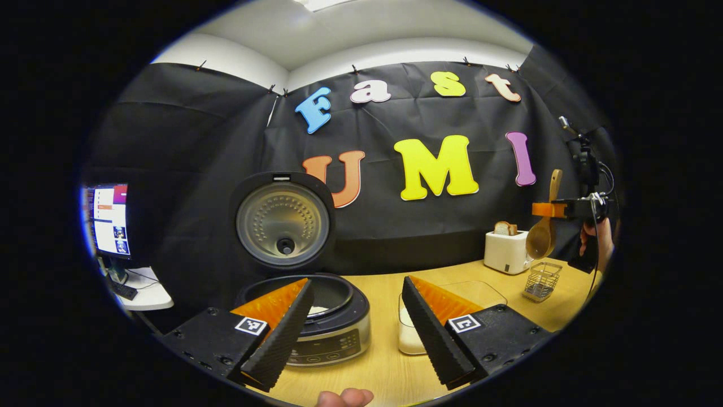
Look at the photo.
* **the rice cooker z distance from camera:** 179 mm.
